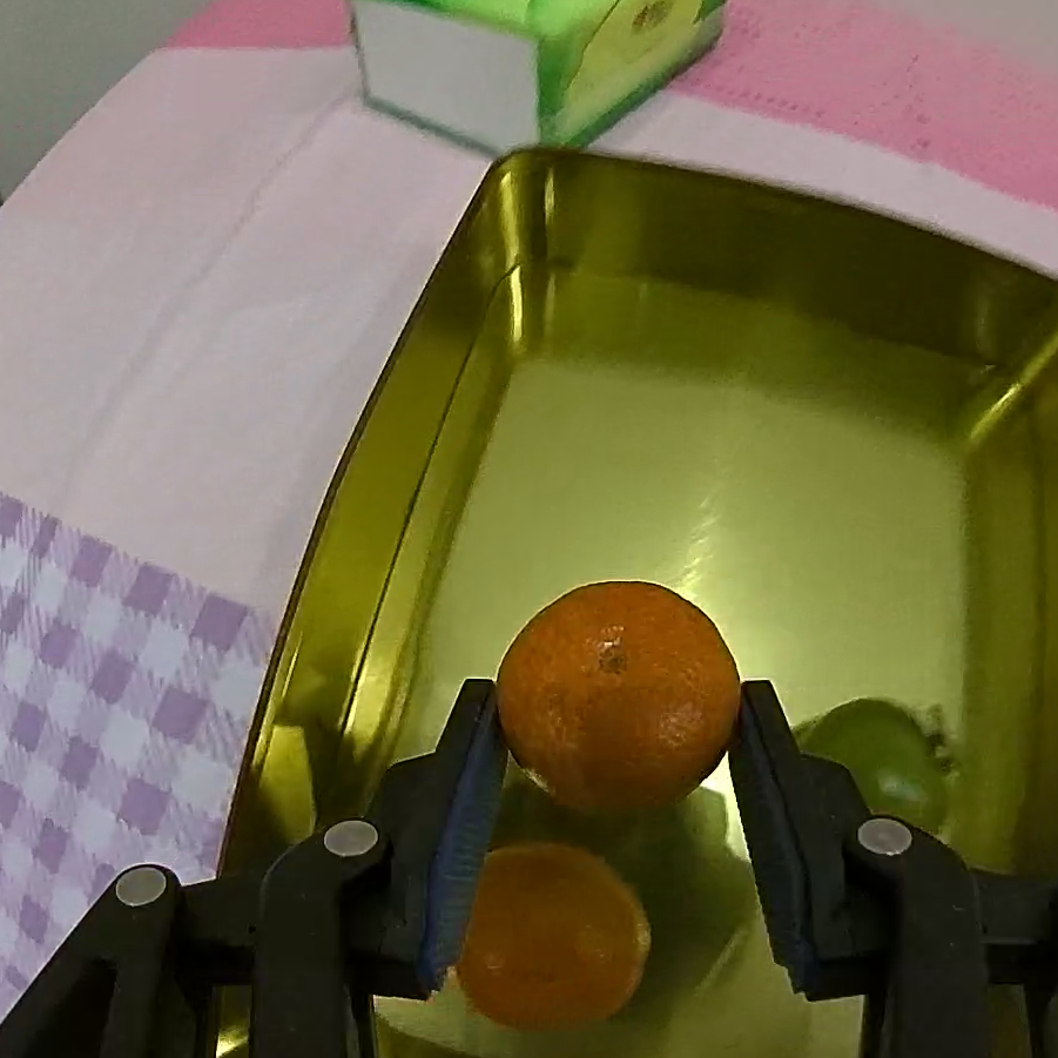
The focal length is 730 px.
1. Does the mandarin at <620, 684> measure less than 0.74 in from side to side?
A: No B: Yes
A
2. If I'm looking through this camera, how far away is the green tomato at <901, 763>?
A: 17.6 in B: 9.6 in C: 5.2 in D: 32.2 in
C
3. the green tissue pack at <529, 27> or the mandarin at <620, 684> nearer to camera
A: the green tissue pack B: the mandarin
B
